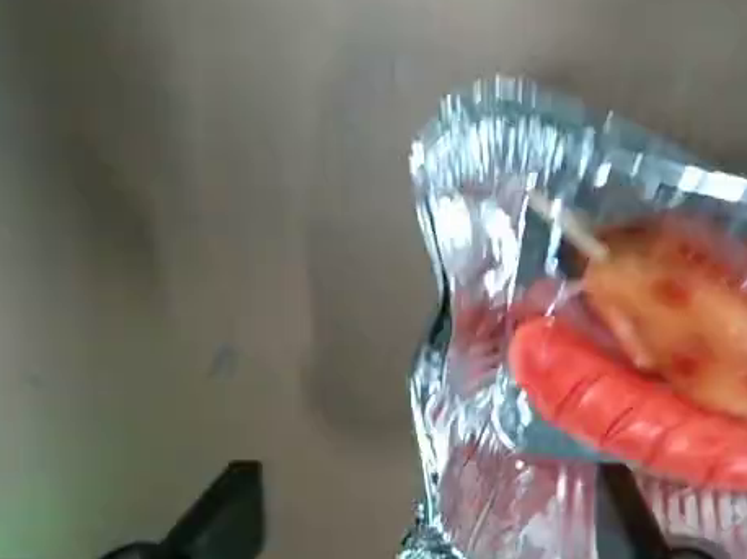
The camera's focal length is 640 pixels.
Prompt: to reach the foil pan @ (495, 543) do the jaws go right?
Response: Yes.

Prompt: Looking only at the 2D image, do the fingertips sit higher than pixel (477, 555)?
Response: Yes.

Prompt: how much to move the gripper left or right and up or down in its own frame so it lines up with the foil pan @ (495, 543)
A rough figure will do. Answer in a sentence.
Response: To center the foil pan @ (495, 543) on the tool axis, the gripper moves 2 cm right and 3 cm down.

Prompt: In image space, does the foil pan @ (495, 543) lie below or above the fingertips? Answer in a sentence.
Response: The foil pan @ (495, 543) appears below the fingertips in the shot.

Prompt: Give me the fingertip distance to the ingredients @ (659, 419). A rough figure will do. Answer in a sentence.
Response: The separation between the fingertips and the ingredients @ (659, 419) measures 6 cm.

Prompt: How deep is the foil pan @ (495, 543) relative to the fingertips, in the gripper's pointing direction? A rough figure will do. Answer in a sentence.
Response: The fingertips would draw even with the foil pan @ (495, 543) after a forward move of 2 cm.

